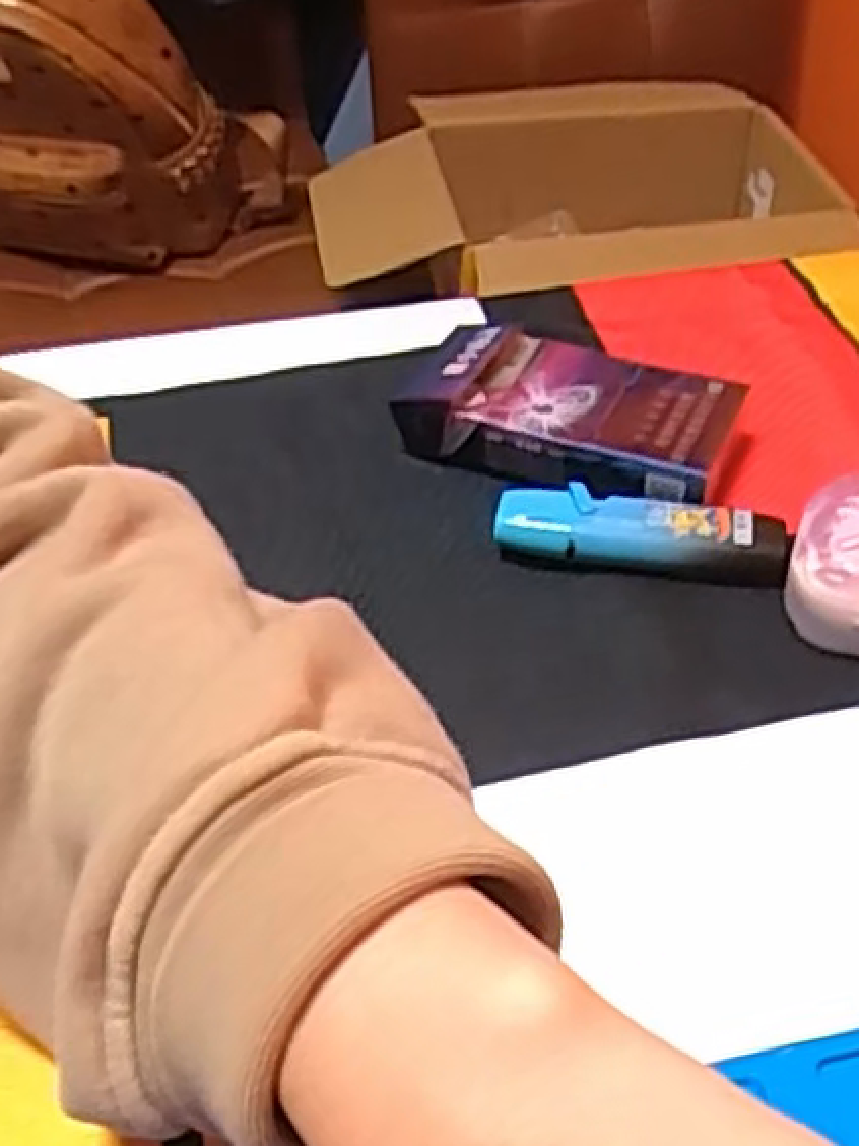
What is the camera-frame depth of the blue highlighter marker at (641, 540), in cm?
37.8
